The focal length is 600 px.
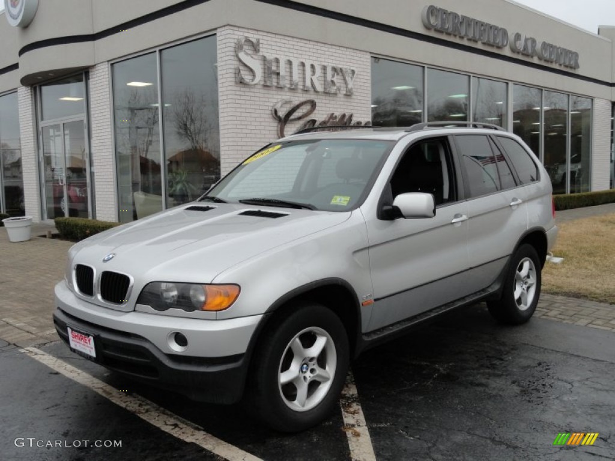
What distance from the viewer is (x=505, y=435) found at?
3420 millimetres

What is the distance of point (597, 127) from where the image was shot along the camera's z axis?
21.2 meters

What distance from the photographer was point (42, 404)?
3982mm

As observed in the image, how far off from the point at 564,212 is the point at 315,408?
595 inches

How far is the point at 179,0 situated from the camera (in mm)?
10523

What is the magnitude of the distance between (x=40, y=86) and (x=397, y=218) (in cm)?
1396

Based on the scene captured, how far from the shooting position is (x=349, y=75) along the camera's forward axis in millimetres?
11719

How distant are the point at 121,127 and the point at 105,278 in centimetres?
976

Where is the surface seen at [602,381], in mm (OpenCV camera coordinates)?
(2095, 1074, 4242)

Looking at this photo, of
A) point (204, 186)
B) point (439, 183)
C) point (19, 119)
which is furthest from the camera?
point (19, 119)

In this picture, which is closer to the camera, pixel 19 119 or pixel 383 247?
pixel 383 247

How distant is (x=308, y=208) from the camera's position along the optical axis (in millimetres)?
3988

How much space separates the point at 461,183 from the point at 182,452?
2893 mm

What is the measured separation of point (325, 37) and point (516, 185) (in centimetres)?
679

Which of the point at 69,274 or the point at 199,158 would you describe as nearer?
the point at 69,274

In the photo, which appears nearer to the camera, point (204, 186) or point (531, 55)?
point (204, 186)

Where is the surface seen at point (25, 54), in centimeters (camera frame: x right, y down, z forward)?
(-652, -406, 1380)

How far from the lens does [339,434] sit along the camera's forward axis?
3457 mm

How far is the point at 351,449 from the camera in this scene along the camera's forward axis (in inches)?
128

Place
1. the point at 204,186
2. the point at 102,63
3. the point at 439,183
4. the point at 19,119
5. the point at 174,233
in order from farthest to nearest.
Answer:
the point at 19,119 > the point at 102,63 > the point at 204,186 > the point at 439,183 > the point at 174,233

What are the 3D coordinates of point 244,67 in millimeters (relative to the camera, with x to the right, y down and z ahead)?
(-1054, -2712, 9922)

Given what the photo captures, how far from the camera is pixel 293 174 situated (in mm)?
4527

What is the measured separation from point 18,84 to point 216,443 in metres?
15.4
